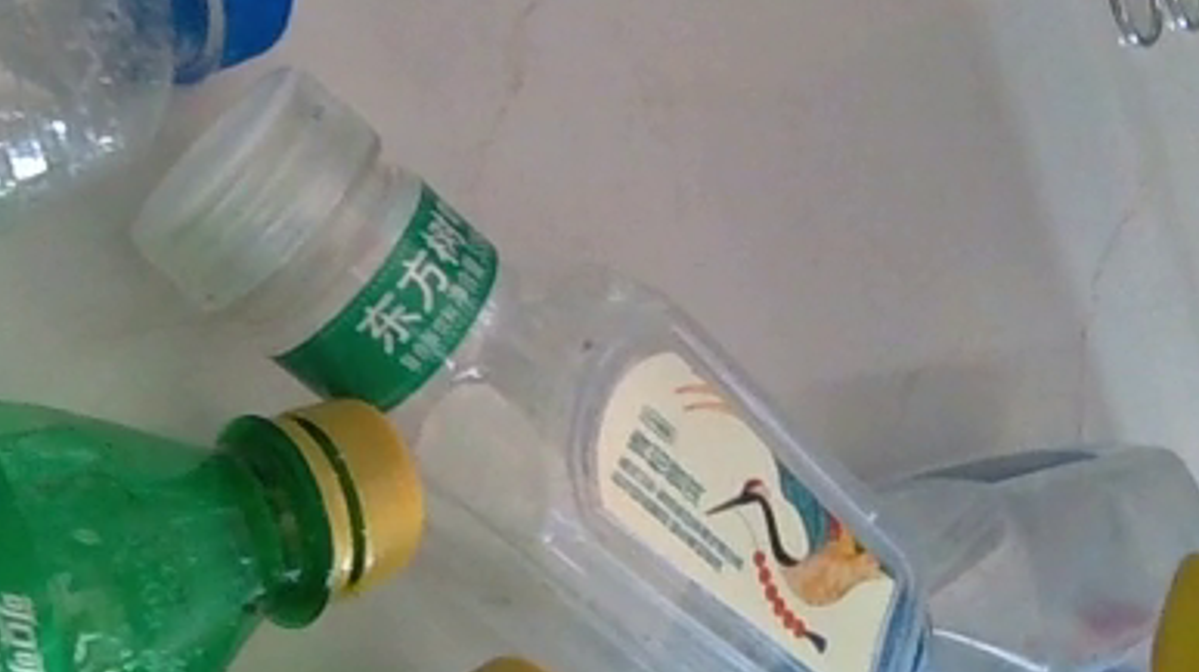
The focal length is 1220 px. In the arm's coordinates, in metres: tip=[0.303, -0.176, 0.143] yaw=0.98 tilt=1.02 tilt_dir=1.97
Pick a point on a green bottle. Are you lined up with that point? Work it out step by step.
Green bottle: at (97, 558)
Spot straight below the gripper: (143, 617)
Offset right in the image ≈ -0.007 m
Offset up in the image ≈ 0.006 m
Image right, in the arm's axes = (cos(yaw), sin(yaw)) = (cos(0.98), sin(0.98)) = (0.557, 0.830)
Image up, in the arm's axes = (-sin(yaw), cos(yaw)) = (-0.830, 0.557)
Move = offset right × image right + offset up × image up = -0.007 × (0.557, 0.830) + 0.006 × (-0.830, 0.557) = (-0.009, -0.002) m
New position = tip + move = (0.303, -0.176) + (-0.009, -0.002) = (0.294, -0.178) m
Distance to move = √((-0.009)² + (-0.002)²) = 0.009 m
Lined up (within 0.02 m)? 0.009 < 0.02, so yes
